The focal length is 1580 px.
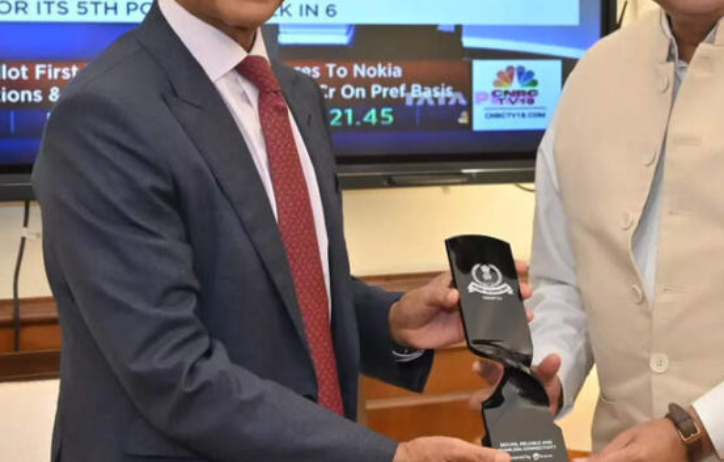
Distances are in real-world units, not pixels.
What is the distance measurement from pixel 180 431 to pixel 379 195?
6.03 feet

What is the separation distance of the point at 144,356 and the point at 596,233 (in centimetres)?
64

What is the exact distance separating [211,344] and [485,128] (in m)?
1.78

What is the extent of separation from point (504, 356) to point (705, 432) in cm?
27

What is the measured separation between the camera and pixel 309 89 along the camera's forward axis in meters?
2.04

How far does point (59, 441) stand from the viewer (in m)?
1.80

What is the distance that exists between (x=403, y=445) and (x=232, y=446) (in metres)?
0.23

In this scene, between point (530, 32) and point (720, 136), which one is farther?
point (530, 32)

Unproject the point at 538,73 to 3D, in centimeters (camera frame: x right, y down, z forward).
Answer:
(39, -35, 345)

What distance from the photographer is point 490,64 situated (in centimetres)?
342

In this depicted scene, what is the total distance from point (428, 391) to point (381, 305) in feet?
4.51

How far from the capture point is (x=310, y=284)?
1.83 meters

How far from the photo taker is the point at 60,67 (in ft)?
10.2

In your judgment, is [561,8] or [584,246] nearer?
[584,246]

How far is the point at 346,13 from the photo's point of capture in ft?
10.8

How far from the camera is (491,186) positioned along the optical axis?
3.60 metres

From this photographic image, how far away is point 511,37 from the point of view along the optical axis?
342 cm

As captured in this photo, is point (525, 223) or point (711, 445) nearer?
point (711, 445)

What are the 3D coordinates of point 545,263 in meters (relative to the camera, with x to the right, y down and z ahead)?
(0.26, 0.05, 2.19)

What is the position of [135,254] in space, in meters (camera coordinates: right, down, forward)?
(-0.24, 0.02, 1.70)

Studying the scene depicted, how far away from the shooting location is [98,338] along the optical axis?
1.73 meters
